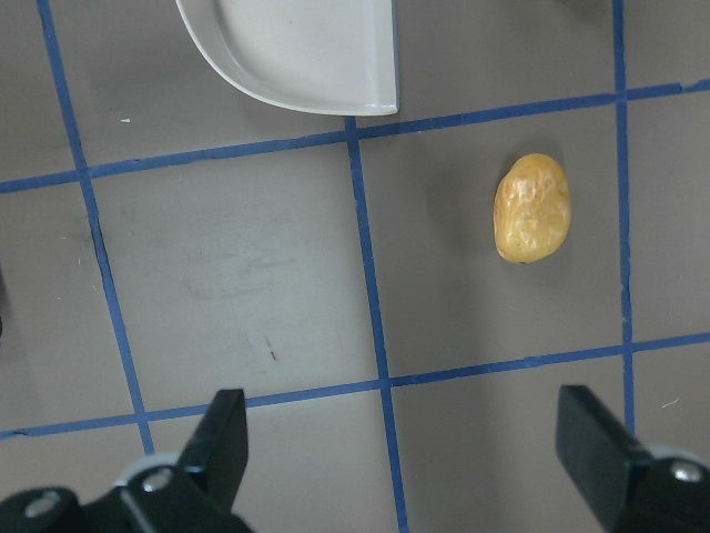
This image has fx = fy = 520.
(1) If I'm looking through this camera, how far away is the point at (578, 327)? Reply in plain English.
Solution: The depth of the point at (578, 327) is 19.7 inches.
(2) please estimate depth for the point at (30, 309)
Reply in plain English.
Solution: The picture puts the point at (30, 309) at a depth of 18.9 inches.
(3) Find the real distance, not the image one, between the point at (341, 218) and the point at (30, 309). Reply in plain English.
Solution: The direct distance between the point at (341, 218) and the point at (30, 309) works out to 11.8 inches.
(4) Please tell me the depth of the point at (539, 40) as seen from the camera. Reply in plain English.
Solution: From where the picture was taken, the point at (539, 40) is about 17.5 inches away.
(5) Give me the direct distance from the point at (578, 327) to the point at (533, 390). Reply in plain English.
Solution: The vector from the point at (578, 327) to the point at (533, 390) has a length of 3.0 inches.
